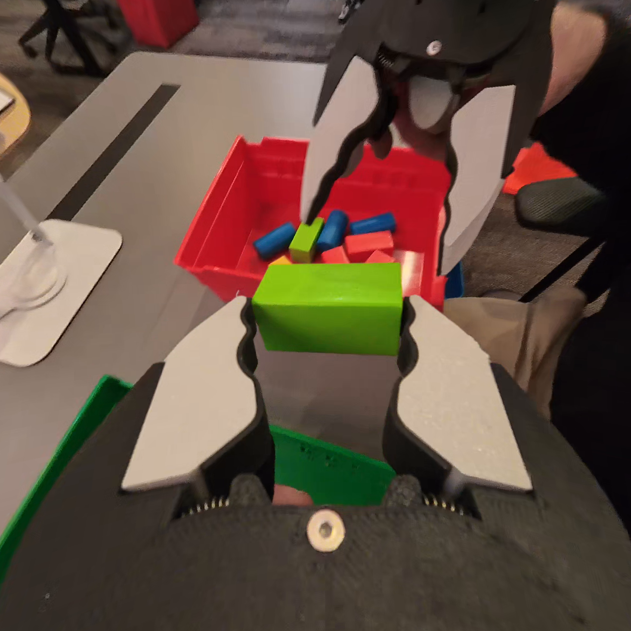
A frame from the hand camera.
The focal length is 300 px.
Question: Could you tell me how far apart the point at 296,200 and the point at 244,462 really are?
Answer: 18.0 inches

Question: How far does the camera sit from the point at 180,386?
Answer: 3.2 inches

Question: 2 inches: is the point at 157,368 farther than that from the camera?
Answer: yes

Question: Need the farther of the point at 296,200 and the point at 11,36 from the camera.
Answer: the point at 11,36

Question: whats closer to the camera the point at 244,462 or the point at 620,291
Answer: the point at 244,462

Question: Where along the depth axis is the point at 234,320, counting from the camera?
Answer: 4.3 inches

